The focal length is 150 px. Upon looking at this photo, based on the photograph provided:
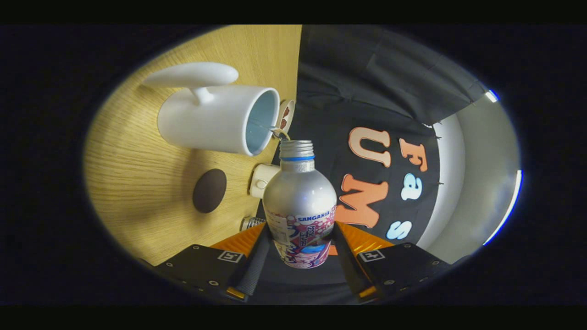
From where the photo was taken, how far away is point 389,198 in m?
0.764

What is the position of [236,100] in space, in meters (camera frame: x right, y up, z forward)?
(-0.041, 0.054, 0.083)

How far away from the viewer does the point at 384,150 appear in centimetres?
79.3

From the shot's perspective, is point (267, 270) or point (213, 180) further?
point (267, 270)

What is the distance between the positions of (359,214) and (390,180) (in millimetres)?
301

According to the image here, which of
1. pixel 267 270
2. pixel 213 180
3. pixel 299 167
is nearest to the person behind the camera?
pixel 299 167

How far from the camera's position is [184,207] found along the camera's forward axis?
14.9cm

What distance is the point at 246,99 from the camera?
8.4cm

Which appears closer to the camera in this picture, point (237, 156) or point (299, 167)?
point (299, 167)

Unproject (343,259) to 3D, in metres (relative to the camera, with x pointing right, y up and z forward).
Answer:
(0.034, -0.077, 0.092)

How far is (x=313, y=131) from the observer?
0.830 metres

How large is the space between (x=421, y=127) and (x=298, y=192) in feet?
3.982

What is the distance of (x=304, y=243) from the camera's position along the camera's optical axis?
11.3cm

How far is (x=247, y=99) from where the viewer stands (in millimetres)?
84

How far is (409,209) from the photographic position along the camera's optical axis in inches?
29.33

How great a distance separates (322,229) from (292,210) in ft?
0.116

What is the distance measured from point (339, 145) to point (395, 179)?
0.422 meters

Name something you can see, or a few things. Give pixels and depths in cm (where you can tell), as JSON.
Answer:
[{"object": "wooden table", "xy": [151, 183]}, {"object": "white cup", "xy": [220, 119]}, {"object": "bottle", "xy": [300, 206], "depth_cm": 10.2}, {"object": "dark round coaster", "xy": [209, 190]}]
